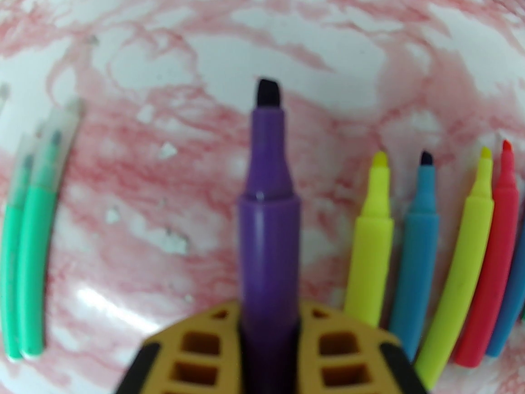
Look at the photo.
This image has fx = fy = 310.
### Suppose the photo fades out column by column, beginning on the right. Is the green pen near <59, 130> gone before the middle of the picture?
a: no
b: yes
a: no

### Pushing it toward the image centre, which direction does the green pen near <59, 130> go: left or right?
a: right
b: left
a: right

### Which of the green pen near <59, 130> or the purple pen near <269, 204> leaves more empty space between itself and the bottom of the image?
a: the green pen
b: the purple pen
a: the green pen

